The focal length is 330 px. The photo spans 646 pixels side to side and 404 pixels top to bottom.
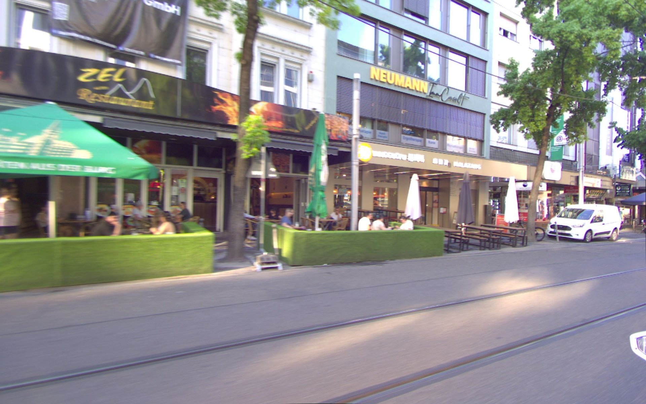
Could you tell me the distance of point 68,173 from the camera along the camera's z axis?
5.73 meters

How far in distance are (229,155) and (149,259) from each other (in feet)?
19.8

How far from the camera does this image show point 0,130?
585 centimetres

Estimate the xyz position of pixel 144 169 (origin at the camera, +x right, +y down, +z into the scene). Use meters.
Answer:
(-3.41, -0.63, 6.23)

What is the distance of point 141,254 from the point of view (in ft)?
21.5

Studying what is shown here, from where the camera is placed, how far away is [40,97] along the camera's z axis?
26.7 ft

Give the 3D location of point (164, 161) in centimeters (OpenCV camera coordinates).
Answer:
(-567, -146, 1169)

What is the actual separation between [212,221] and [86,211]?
6.14 m

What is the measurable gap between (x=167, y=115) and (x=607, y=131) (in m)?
35.8

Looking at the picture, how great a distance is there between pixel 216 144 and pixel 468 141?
49.8ft

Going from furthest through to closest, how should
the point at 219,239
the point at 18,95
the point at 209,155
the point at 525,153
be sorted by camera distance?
the point at 525,153 → the point at 209,155 → the point at 219,239 → the point at 18,95

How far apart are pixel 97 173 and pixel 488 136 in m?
21.0

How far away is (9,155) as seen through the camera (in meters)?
5.39

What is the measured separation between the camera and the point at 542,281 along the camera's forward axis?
6.89 metres

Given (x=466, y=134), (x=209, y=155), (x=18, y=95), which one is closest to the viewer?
(x=18, y=95)

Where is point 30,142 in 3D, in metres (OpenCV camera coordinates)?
(-5.11, -1.02, 5.74)

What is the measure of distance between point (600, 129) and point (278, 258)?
3261 cm

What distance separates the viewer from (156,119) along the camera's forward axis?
9277mm

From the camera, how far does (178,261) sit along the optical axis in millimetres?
6940

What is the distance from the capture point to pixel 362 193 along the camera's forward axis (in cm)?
1588

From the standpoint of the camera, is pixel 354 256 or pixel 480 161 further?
pixel 480 161

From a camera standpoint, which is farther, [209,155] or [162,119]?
[209,155]
